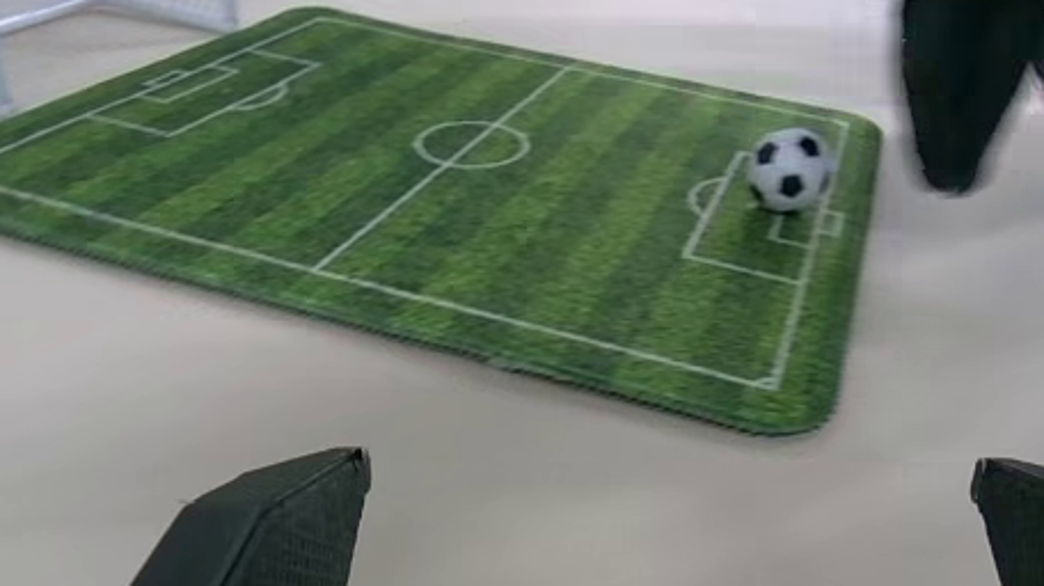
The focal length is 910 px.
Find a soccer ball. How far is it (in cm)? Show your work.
Pixel: (788, 172)
Opposite edges: (749, 170), (832, 170)
Apparent span = 832 - 749 = 83 px
True span: about 2.2 cm
Distance = focal length * true span / apparent span = 910 * 2.2 / 83 = 24.1 cm
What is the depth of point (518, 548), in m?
0.144
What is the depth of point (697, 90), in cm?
32.3
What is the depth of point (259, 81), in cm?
29.0
